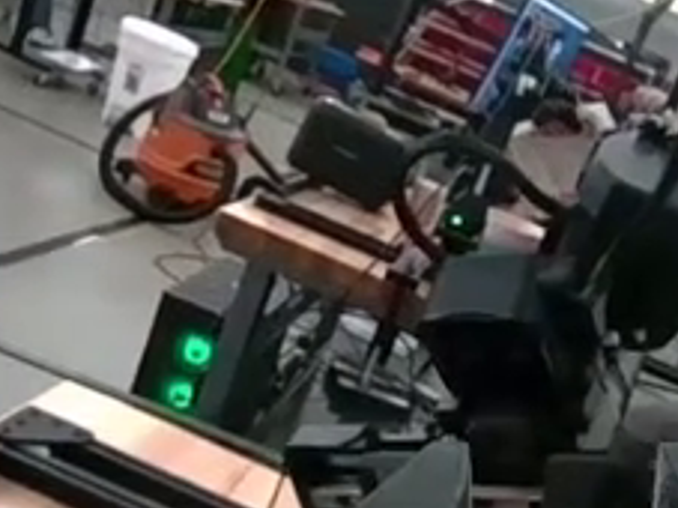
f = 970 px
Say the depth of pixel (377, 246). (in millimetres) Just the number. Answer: 1933
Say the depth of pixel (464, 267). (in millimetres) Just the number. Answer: 365
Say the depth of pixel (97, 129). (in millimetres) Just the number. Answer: 5783
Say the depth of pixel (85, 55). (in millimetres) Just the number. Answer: 6283
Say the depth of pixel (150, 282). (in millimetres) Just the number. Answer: 3953
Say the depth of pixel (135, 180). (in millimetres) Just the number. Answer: 4916
